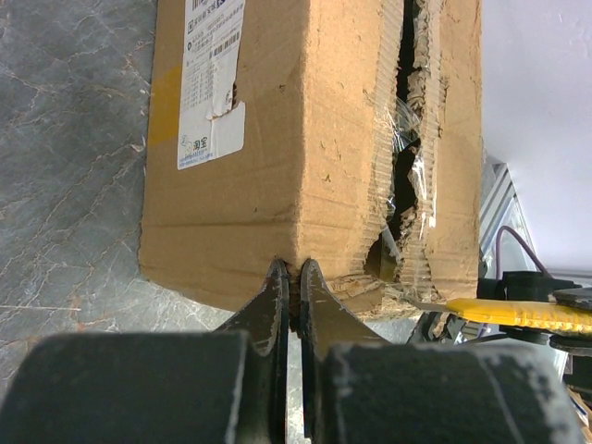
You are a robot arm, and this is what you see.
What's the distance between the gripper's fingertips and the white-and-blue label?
approx. 10.7 centimeters

